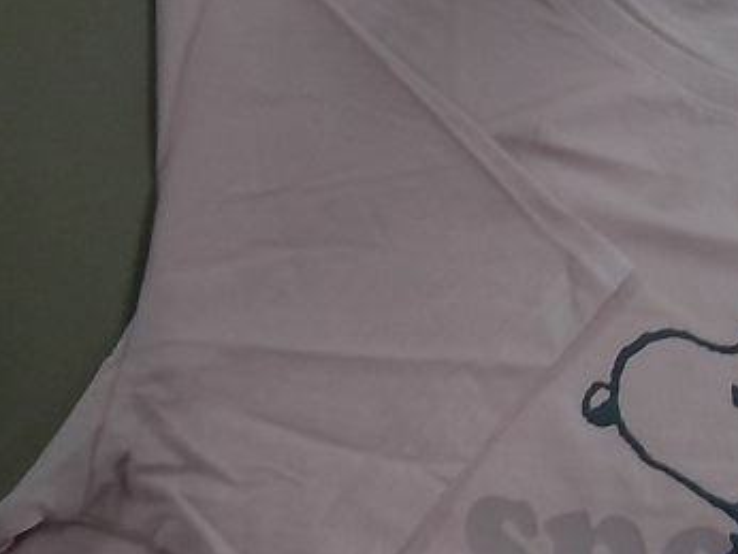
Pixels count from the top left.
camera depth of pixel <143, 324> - 11.7 inches
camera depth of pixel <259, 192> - 12.8 inches
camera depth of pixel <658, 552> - 12.4 inches
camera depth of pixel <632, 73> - 15.3 inches
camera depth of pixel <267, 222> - 12.7 inches
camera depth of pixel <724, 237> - 14.6 inches
